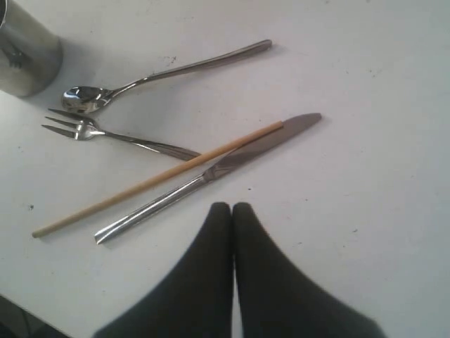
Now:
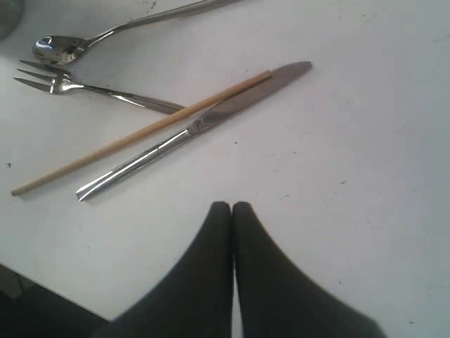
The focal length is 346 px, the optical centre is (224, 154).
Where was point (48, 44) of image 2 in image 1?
[76, 94]
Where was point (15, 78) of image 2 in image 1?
[42, 125]
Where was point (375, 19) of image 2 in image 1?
[381, 74]
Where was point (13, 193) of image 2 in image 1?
[33, 235]
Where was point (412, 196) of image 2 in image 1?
[425, 247]
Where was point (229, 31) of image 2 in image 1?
[243, 84]
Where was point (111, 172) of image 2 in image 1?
[128, 216]
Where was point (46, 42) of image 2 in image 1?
[74, 93]
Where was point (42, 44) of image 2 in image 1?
[70, 95]
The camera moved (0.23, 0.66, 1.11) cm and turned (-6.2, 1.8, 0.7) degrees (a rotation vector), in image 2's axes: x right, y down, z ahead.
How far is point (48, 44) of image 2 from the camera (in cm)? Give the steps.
Match in image 1: (76, 94)
Lens distortion: small
With the camera's turn undone = (76, 94) rotated by (6.2, -1.8, -0.7) degrees = (58, 55)
Shift in y = 55 - 44 = 11 px
Pixels from centre = 55 - 154 = -99 px
Depth = (focal length × move down - pixels from centre × move ahead) / shift = (346 × 0.66 - (-99) × 1.11) / 11 = (228.36 - (-109.89)) / 11 = 338.25 / 11 = 30.8 cm
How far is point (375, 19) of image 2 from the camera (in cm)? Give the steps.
Match in image 1: (381, 74)
Lens distortion: small
With the camera's turn undone = (381, 74) rotated by (6.2, -1.8, -0.7) degrees = (372, 33)
Shift in y = 33 - 19 = 14 px
Pixels from centre = 33 - 154 = -121 px
Depth = (focal length × move down - pixels from centre × move ahead) / shift = (346 × 0.66 - (-121) × 1.11) / 14 = (228.36 - (-134.31)) / 14 = 362.67 / 14 = 25.9 cm
